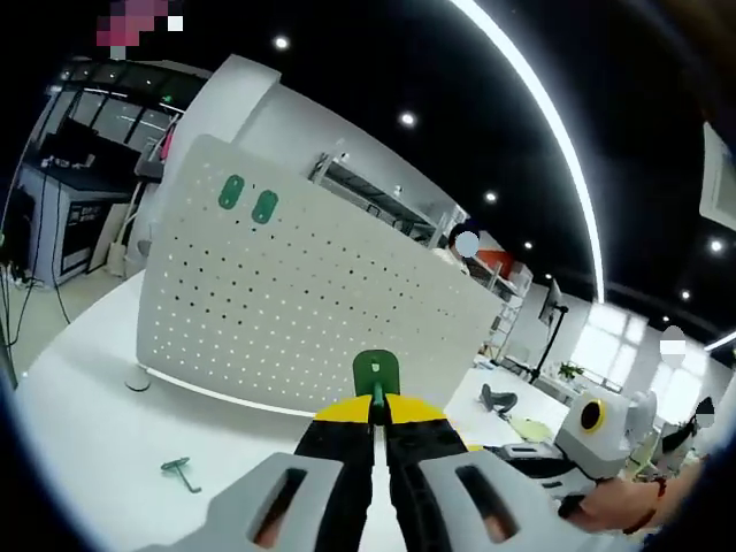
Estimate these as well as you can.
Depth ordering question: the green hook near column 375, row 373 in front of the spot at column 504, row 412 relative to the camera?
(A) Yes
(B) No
A
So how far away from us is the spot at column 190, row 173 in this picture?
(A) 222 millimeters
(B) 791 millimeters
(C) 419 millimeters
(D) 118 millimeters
A
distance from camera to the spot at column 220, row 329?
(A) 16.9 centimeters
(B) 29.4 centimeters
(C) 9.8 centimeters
B
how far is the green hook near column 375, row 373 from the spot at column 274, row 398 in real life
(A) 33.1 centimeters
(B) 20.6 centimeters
A
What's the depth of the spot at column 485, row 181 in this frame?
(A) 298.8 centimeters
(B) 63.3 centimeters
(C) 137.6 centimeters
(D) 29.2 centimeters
A
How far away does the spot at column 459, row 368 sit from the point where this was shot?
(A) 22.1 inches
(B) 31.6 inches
A
